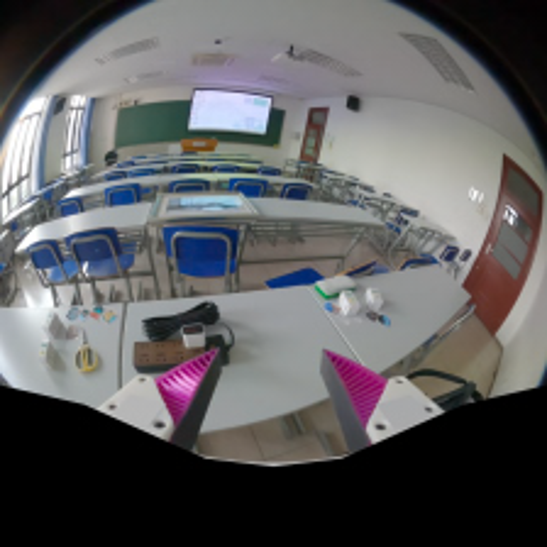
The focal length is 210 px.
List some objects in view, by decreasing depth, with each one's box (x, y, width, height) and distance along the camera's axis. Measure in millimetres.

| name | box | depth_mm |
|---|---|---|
| brown door | [300, 107, 30, 57] | 5254 |
| wooden podium | [181, 137, 36, 14] | 4440 |
| green chalkboard | [115, 100, 171, 49] | 4172 |
| blue chair | [281, 183, 32, 17] | 2166 |
| blue chair | [230, 178, 39, 20] | 1908 |
| blue chair | [168, 178, 42, 15] | 1600 |
| blue chair | [105, 183, 37, 25] | 1500 |
| blue chair | [264, 261, 122, 27] | 1401 |
| blue chair | [164, 225, 75, 73] | 1029 |
| black coiled cable | [142, 300, 78, 42] | 430 |
| brown power strip | [134, 339, 71, 35] | 398 |

